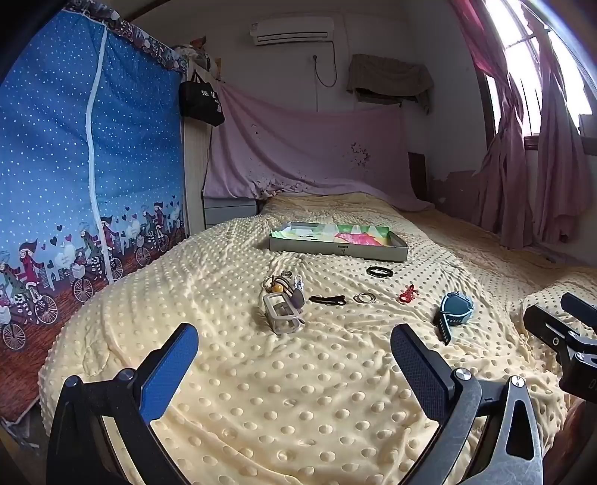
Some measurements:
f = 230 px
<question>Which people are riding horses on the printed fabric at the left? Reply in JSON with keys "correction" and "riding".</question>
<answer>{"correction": "the figures aren't on horses", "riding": "bicycles"}</answer>
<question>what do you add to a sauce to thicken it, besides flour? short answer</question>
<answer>a cornstarch slurry</answer>
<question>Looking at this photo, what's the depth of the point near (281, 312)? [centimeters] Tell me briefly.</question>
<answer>29.7cm or so.</answer>
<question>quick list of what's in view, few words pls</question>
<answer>bed, shallow box, small accessories, curtains, air conditioner, black bag, gripper jaws</answer>
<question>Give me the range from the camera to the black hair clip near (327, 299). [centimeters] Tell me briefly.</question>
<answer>Close to 35.9cm.</answer>
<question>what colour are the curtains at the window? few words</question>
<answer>dusky pink</answer>
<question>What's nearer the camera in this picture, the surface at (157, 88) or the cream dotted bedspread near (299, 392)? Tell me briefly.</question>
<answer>The cream dotted bedspread near (299, 392), it seems.</answer>
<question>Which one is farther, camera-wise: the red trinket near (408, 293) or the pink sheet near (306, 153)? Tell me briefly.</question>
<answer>The pink sheet, I'd say.</answer>
